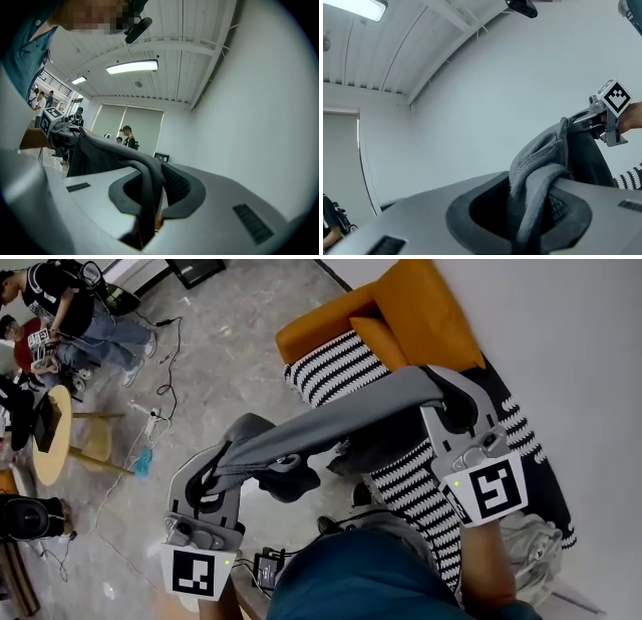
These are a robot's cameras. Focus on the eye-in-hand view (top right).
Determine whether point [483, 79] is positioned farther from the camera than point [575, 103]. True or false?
true
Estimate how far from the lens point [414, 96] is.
The z-distance from the camera to point [414, 96] is 2.2m.
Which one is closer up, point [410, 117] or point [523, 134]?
Of point [523, 134] and point [410, 117], the one nearer the lens is point [523, 134].
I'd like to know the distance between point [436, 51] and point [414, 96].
The distance from point [436, 51] to point [414, 96] is 1.1m.
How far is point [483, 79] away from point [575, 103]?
A string stretched from point [483, 79] to point [575, 103] would measure 1.0m.
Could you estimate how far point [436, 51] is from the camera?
The range from the camera to point [436, 51] is 1.5m.
